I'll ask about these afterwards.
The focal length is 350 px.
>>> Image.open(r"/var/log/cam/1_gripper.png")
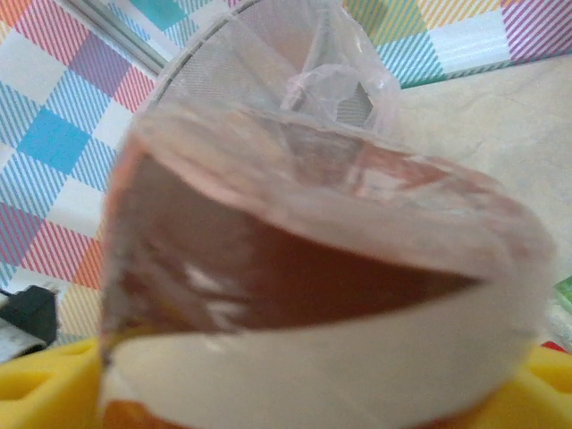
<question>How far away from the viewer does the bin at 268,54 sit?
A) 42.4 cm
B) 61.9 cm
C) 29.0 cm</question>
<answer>A) 42.4 cm</answer>
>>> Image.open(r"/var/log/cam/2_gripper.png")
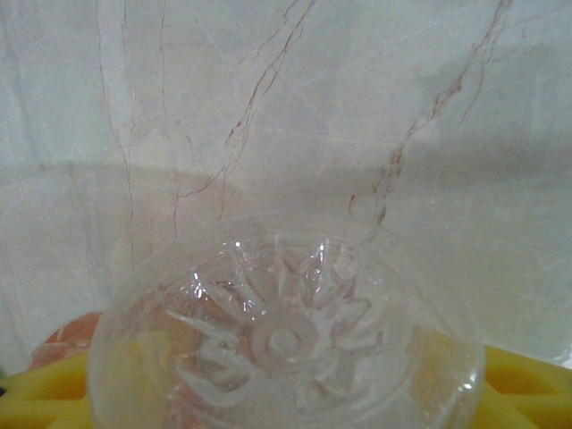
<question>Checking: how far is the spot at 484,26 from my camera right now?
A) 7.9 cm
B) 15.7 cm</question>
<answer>A) 7.9 cm</answer>
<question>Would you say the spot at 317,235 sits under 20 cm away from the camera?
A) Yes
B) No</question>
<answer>A) Yes</answer>
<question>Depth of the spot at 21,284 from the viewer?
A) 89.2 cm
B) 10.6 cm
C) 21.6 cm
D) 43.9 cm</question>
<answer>C) 21.6 cm</answer>
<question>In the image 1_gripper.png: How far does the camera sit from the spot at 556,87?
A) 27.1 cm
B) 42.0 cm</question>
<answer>B) 42.0 cm</answer>
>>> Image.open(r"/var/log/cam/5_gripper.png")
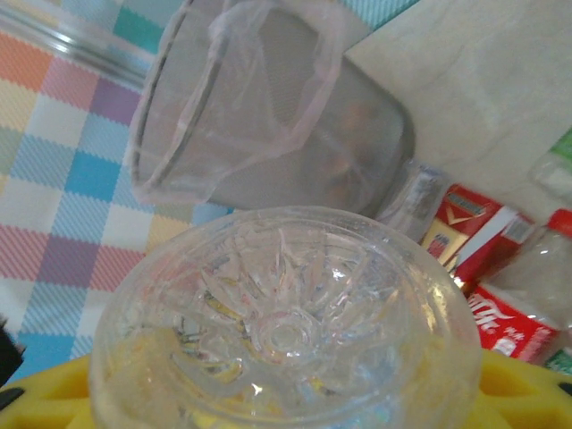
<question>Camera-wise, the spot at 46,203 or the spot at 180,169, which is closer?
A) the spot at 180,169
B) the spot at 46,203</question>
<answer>A) the spot at 180,169</answer>
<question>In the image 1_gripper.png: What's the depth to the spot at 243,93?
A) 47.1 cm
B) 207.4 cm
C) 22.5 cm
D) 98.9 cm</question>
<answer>A) 47.1 cm</answer>
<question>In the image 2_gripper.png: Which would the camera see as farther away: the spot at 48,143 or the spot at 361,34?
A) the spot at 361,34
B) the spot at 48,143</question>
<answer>B) the spot at 48,143</answer>
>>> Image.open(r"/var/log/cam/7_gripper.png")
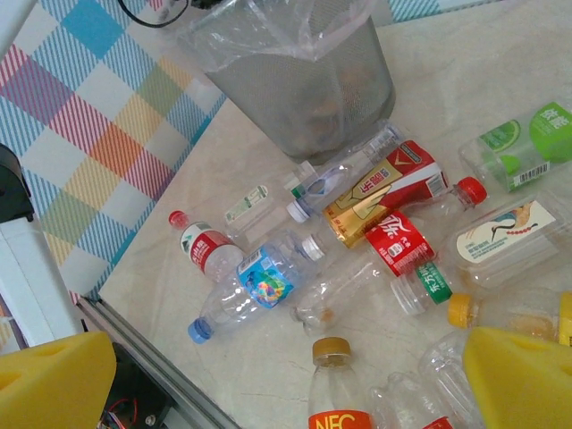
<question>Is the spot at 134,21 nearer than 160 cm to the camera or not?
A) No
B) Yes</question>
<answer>B) Yes</answer>
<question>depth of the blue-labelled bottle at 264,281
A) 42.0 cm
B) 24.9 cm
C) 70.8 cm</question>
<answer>A) 42.0 cm</answer>
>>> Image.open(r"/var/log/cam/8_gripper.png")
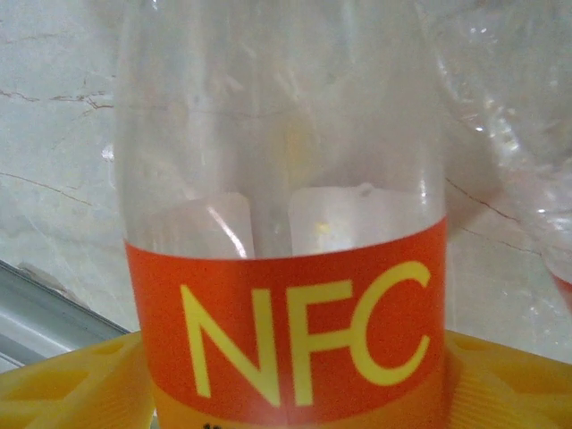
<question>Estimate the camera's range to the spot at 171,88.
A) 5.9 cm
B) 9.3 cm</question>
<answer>B) 9.3 cm</answer>
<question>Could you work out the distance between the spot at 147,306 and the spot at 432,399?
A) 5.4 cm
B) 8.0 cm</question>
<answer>A) 5.4 cm</answer>
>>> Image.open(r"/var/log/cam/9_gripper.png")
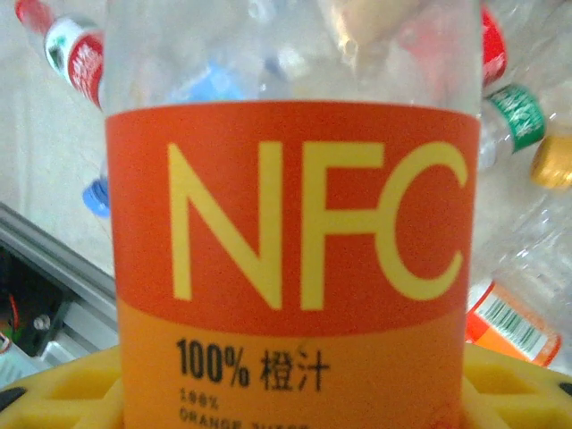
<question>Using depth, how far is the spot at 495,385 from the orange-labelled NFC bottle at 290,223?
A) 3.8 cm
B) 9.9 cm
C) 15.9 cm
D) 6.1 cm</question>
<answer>D) 6.1 cm</answer>
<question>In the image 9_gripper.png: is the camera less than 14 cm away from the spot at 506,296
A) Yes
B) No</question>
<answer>B) No</answer>
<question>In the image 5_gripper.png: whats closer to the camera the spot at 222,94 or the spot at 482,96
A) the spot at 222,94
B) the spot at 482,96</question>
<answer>A) the spot at 222,94</answer>
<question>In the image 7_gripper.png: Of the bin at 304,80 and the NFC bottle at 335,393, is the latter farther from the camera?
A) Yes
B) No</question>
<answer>B) No</answer>
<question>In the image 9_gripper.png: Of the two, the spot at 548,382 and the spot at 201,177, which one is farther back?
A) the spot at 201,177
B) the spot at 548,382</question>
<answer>B) the spot at 548,382</answer>
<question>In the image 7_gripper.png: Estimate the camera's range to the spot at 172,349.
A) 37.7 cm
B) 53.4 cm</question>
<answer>B) 53.4 cm</answer>
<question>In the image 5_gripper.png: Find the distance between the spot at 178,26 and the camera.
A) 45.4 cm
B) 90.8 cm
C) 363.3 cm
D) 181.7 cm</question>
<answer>A) 45.4 cm</answer>
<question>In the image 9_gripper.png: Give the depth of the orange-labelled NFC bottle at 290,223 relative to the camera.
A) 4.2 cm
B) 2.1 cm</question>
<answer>A) 4.2 cm</answer>
